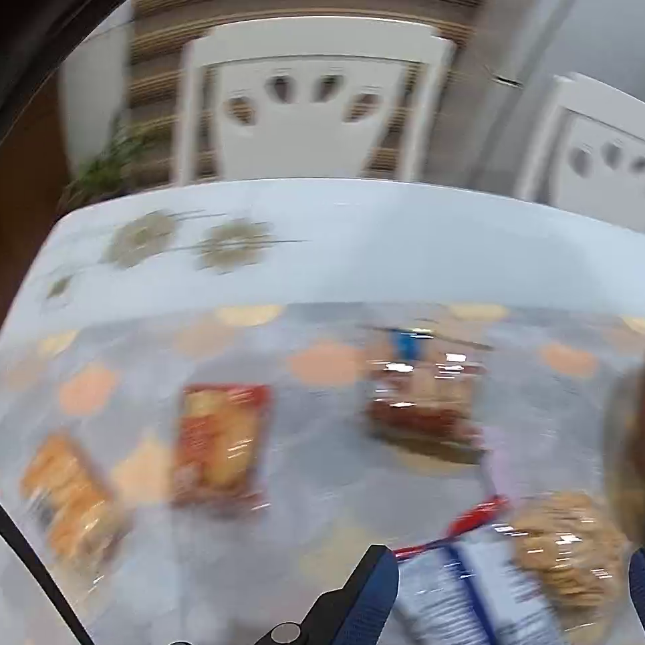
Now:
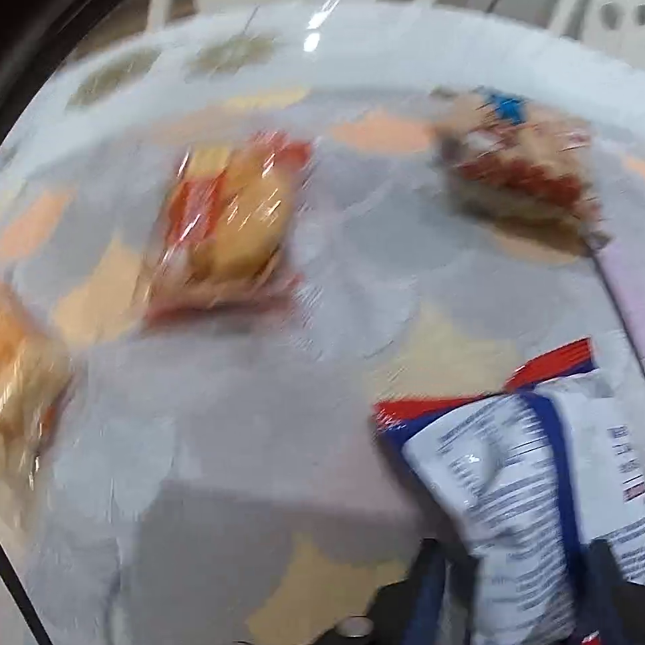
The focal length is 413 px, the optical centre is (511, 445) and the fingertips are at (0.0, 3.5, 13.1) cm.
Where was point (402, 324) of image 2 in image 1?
[325, 525]
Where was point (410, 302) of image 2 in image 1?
[330, 509]
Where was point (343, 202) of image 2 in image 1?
[292, 431]
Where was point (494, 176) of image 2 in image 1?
[386, 418]
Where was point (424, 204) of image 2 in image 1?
[348, 431]
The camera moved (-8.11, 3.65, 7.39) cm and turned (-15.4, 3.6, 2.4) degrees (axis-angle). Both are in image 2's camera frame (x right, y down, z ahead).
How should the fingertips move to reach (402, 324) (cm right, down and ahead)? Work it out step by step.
In image 1: (325, 525)
Lens distortion: too large to triangulate
Depth by eye ~ 14.2 cm
Right of the camera ~ -4.0 cm
Down from the camera ~ -4.4 cm
From the fingertips = (right, down, depth) - fingertips = (-4.0, -4.4, 14.2) - (0.0, 3.5, 13.1) = (-4.0, -7.9, 1.1) cm
Between the fingers? no
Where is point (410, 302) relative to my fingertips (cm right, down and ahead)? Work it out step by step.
In image 1: (330, 509)
Lens distortion: too large to triangulate
Depth by eye ~ 14.4 cm
Right of the camera ~ -3.8 cm
Down from the camera ~ -5.3 cm
From the fingertips = (right, down, depth) - fingertips = (-3.8, -5.3, 14.4) - (0.0, 3.5, 13.1) = (-3.8, -8.8, 1.3) cm
Between the fingers? no
